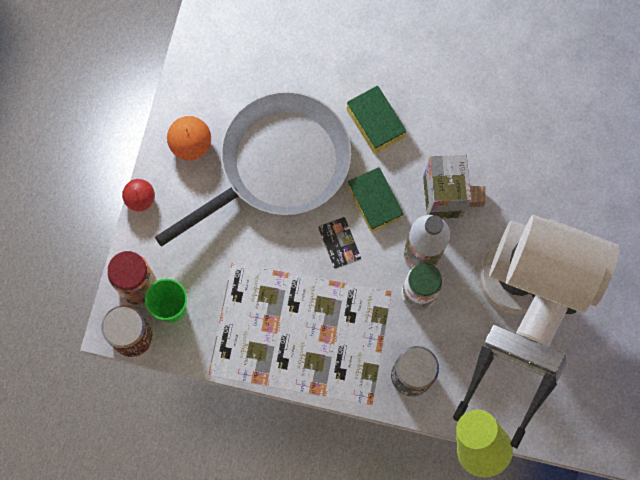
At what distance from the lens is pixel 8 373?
8.980ft

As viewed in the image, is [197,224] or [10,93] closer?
[197,224]

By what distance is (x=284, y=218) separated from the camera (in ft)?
6.695

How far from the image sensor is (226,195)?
6.563ft

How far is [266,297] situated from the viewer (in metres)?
2.002

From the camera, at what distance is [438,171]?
194.6 centimetres

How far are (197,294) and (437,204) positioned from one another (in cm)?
46.2

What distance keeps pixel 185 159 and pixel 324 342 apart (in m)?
0.422

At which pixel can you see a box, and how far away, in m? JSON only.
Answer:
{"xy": [447, 186], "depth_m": 1.939}

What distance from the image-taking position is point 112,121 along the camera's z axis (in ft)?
9.541

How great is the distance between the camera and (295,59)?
6.958ft

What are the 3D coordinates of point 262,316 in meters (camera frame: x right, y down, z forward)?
(-0.104, 0.138, 1.993)

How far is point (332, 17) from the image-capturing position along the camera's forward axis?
2.144 m

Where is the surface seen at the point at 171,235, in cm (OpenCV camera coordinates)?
(-26.4, -0.8, 195.8)

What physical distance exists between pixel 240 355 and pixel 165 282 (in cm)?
19.0

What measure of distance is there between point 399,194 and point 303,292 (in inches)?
10.16

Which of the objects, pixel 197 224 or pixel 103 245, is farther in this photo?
pixel 103 245

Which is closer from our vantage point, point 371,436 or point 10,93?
point 371,436

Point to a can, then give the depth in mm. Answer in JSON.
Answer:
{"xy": [415, 371], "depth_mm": 1862}
